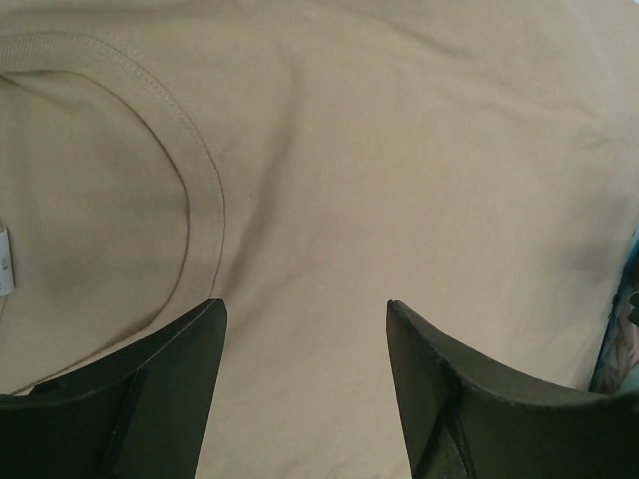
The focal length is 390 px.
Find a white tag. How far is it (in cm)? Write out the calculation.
Position in the image: (7, 284)
Edges: (7, 231), (7, 294)
Size in the image = 294 - 231 = 63 px
True size ≈ 2.7 cm
Depth = focal length · true size / size in the image = 390 · 2.7 / 63 = 16.7 cm
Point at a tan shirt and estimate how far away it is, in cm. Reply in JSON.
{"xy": [431, 155], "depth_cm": 27.1}
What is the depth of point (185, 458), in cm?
10.4
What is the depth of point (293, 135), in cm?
21.0
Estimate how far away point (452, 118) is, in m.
0.273
